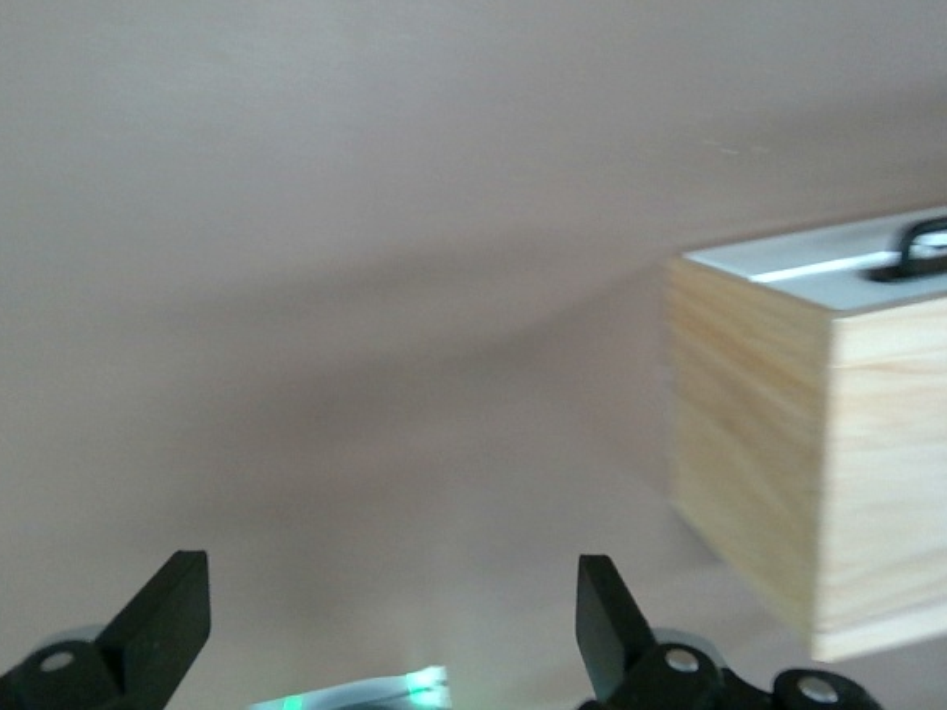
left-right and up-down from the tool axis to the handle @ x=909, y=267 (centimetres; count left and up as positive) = (-32, 8)
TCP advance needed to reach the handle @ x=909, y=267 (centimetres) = 25
